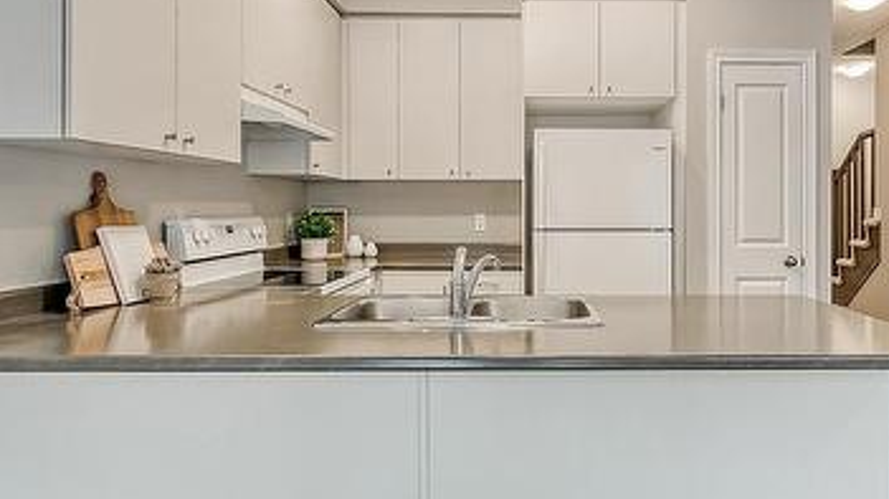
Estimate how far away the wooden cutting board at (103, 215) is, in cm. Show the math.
Edges: (73, 248), (134, 214)
Physical span ≈ 21.5 cm
Span in the image = √((134 - 73)² + (248 - 214)²) = 70 px
Focal length ≈ 780 px
Distance = focal length × physical span / span in the image = 780 × 21.5 / 70 = 239.6 cm
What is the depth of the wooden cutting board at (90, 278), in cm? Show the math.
Edges: (83, 249), (93, 309)
Physical span ≈ 17.2 cm
Span in the image = √((93 - 83)² + (309 - 249)²) = 61 px
Distance = focal length × physical span / span in the image = 780 × 17.2 / 61 = 219.9 cm
